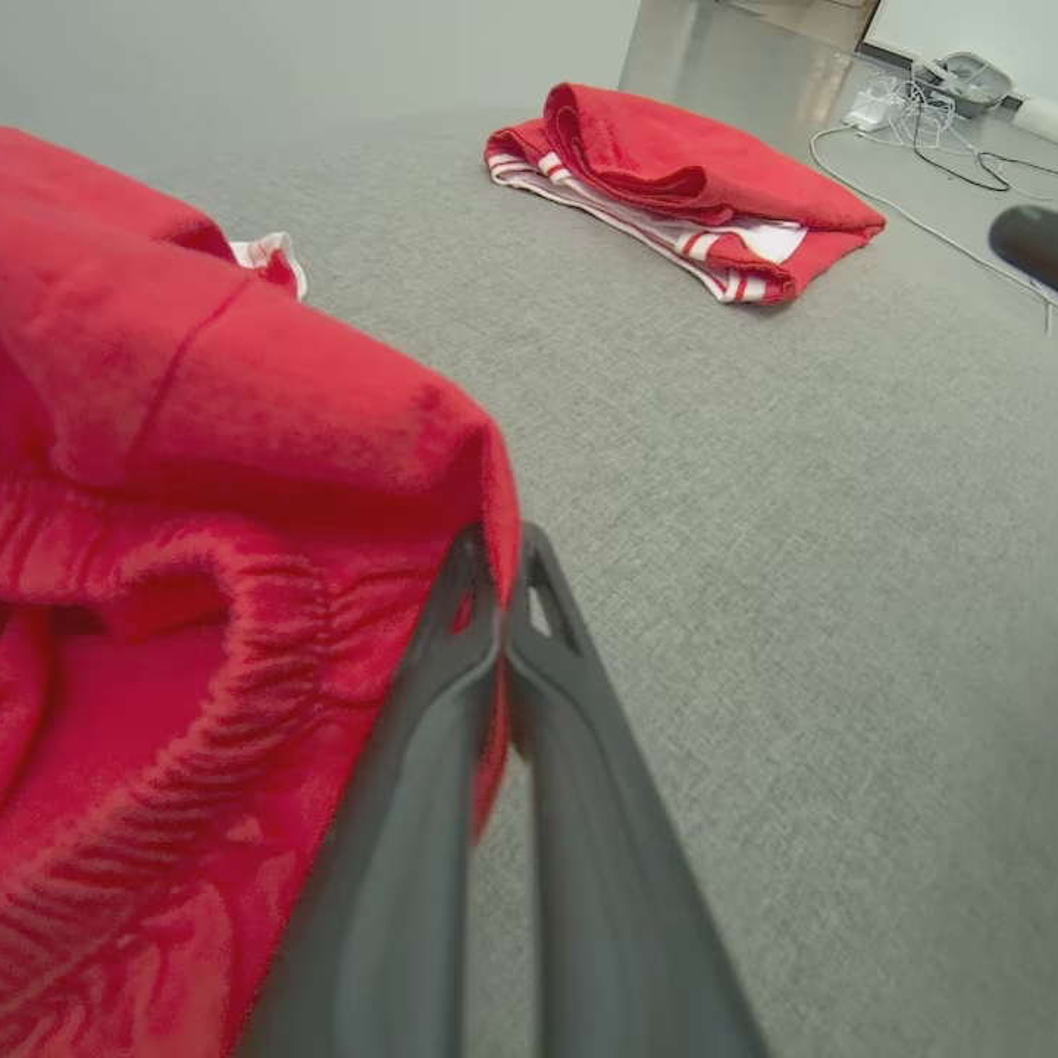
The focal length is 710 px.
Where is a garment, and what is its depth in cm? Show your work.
Pixel: (748, 218)
Edges: (543, 116), (827, 266)
Size in pixels = sqrt((827 - 543)^2 + (266 - 116)^2) = 321 px
Physical size: about 16.7 cm
Depth = focal length * physical size / size in pixels = 710 * 16.7 / 321 = 36.9 cm
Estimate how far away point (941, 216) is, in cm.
181.6
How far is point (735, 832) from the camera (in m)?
0.153
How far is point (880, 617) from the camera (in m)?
0.209
